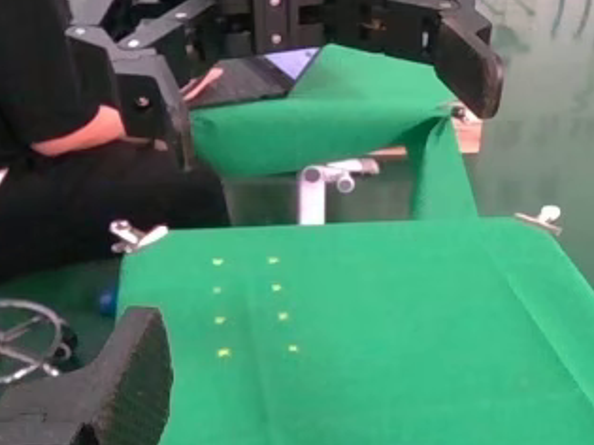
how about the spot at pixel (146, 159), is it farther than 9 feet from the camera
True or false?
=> False
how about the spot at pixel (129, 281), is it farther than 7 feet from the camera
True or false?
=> False
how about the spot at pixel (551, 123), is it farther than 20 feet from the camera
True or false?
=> False
